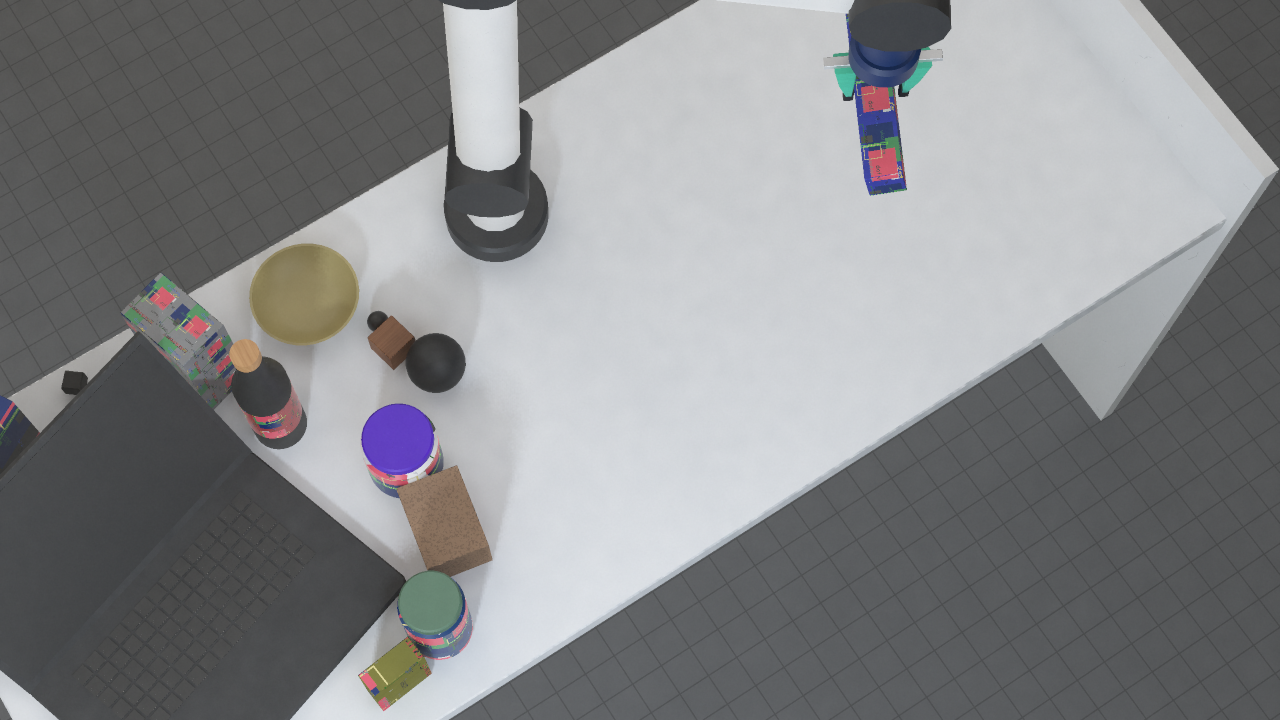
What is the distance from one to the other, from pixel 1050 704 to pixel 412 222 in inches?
46.93

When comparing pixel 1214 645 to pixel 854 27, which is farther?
pixel 1214 645

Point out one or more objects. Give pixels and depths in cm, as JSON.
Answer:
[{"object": "laptop", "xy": [170, 562], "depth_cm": 226.7}]

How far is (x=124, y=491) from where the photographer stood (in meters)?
2.214

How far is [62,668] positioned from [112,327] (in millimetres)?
1007

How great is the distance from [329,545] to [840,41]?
2.793 feet

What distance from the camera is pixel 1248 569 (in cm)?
302.4

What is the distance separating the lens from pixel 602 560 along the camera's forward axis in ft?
7.487

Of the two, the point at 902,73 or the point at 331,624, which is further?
the point at 331,624

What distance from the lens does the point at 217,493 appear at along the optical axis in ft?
7.526

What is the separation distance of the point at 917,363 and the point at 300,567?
0.723 meters

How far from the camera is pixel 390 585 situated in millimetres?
2260

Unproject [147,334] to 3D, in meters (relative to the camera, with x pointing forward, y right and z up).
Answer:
(2.203, -0.519, 0.027)

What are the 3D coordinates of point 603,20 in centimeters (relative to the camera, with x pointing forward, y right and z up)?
(332.4, -5.8, 54.0)

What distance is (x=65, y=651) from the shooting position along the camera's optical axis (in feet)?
7.321

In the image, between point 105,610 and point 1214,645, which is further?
point 1214,645

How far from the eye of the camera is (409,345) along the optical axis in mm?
2338

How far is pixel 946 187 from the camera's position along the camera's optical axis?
95.88 inches
